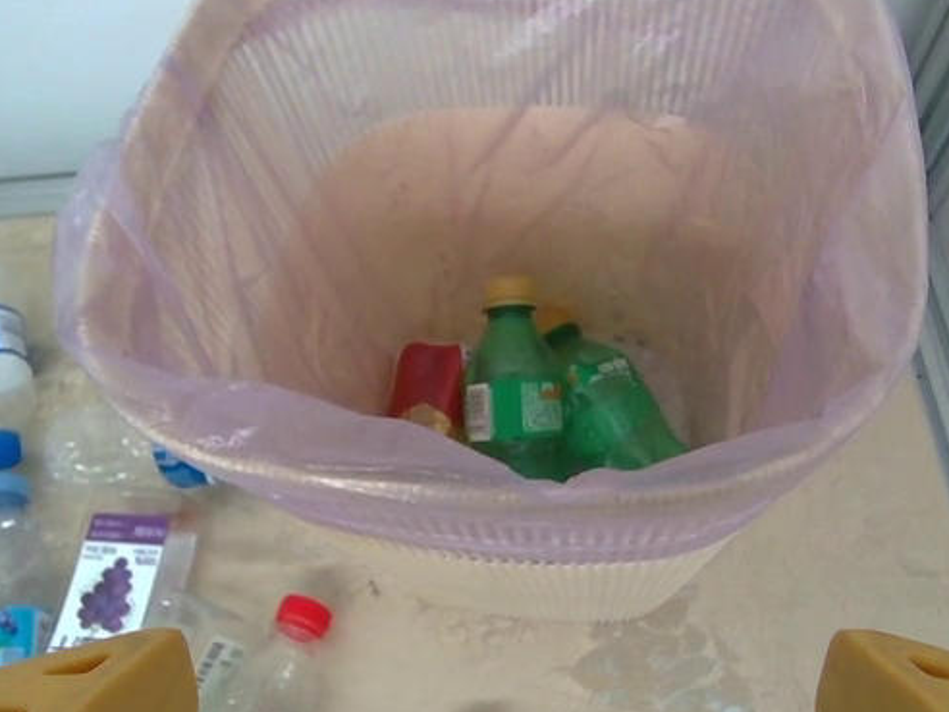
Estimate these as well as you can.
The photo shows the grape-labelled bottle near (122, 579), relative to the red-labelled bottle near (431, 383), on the left.
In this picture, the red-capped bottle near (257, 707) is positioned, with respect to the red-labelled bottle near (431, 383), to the left.
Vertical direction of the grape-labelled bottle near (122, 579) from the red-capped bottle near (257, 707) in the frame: up
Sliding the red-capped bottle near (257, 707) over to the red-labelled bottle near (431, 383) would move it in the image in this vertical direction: up.
